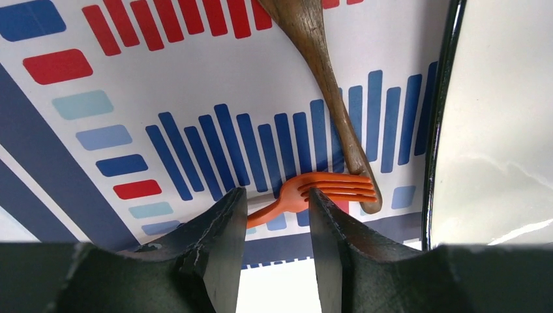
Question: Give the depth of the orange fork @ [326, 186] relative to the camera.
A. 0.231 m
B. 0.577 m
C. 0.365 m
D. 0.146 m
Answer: D

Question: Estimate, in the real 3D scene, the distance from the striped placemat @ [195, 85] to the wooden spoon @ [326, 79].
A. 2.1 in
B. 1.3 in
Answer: A

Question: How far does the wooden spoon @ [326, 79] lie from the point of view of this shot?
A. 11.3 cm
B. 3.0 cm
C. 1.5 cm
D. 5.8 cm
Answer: A

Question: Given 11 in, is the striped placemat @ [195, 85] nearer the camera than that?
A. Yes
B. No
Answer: A

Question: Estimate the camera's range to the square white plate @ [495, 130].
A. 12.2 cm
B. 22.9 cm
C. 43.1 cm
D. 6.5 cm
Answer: A

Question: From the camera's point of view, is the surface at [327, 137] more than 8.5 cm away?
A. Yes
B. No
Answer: A

